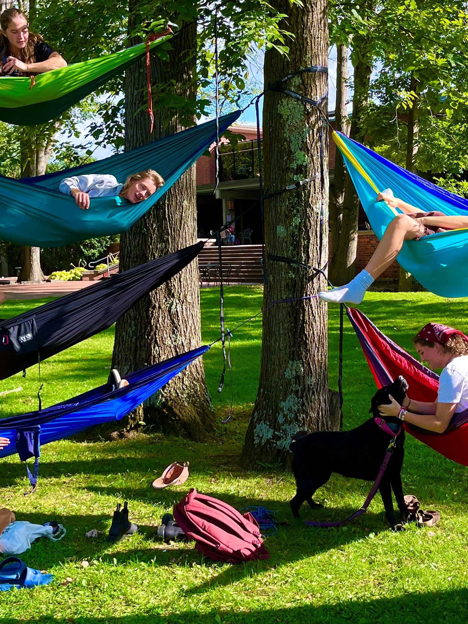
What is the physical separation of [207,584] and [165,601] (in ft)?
0.73

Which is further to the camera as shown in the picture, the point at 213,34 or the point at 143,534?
the point at 213,34

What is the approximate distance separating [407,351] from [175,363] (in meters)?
4.17

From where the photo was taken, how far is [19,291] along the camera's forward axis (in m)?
15.5

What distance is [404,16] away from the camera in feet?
25.0

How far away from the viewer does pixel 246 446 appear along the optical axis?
16.5 ft

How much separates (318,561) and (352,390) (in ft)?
12.2

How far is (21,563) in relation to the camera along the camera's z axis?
3.66 meters

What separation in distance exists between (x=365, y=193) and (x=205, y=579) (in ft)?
6.73

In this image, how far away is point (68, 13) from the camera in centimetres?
590

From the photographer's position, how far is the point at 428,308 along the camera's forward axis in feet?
39.2

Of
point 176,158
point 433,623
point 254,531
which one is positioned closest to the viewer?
point 433,623

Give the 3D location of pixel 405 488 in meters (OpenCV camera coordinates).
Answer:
(0.95, 0.98, 4.76)

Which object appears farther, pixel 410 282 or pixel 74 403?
pixel 410 282

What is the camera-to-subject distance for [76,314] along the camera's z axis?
14.9 ft

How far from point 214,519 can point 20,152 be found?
2012 centimetres

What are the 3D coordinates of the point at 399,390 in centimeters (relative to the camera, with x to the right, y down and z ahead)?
(75, 35, 390)

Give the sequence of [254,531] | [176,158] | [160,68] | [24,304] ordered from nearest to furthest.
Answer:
[254,531] → [176,158] → [160,68] → [24,304]

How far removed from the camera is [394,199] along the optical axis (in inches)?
170

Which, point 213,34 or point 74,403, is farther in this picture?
point 213,34

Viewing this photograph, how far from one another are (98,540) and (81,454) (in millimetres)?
1600

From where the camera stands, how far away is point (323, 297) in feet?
13.8

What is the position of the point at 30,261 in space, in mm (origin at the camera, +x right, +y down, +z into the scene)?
(-4217, -1048, 18078)
